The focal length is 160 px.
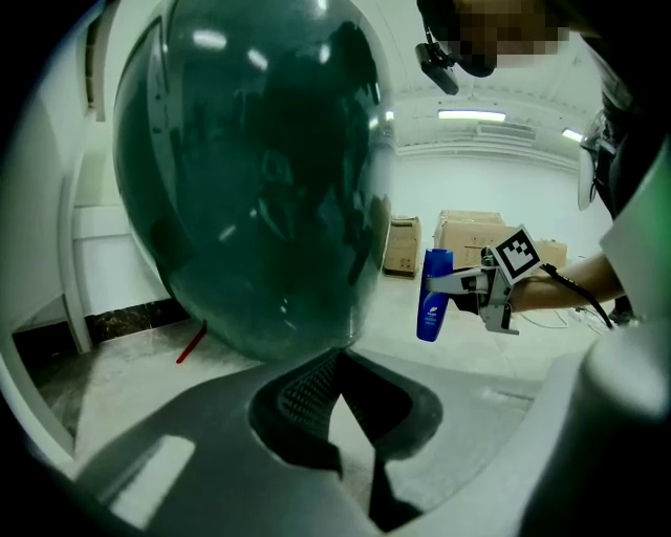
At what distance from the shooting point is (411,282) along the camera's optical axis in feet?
3.82

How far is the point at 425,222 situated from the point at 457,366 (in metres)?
3.39

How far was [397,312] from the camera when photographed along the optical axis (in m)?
0.64

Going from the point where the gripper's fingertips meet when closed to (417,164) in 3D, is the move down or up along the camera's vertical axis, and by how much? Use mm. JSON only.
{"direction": "up", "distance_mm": 2438}

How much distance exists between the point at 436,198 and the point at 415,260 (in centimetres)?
256.8

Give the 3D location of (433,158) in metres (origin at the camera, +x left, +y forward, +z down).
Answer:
(-2.139, 2.720, -2.464)

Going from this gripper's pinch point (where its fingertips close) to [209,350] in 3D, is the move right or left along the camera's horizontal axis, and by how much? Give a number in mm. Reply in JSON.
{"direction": "left", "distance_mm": 359}

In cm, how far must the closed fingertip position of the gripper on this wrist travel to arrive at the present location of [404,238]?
134.1

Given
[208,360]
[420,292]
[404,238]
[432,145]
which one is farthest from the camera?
[432,145]

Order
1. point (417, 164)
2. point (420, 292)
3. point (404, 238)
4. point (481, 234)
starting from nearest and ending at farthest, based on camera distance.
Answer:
point (420, 292)
point (481, 234)
point (404, 238)
point (417, 164)

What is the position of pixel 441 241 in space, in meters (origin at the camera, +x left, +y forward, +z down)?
(-0.674, 0.890, -0.187)

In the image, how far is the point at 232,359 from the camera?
0.33 metres

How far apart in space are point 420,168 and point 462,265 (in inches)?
128.28

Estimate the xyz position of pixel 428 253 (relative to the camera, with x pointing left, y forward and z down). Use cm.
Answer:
(-16.6, 26.1, -3.2)

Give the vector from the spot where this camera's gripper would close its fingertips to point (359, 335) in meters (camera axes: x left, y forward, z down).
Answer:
(-0.067, 0.375, 0.152)

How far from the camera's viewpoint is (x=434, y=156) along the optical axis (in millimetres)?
2697

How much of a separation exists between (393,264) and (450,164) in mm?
3187

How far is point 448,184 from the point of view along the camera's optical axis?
2.67 meters

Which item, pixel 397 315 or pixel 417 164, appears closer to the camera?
pixel 397 315

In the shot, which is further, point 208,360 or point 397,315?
point 397,315

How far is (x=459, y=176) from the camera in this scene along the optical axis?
8.279 ft

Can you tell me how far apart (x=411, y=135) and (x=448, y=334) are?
4.02 m

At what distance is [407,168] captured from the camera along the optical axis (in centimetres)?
302.6

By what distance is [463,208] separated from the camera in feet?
8.52

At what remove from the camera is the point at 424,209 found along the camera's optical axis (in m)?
2.99

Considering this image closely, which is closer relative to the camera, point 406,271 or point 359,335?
point 359,335

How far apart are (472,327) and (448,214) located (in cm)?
106.3
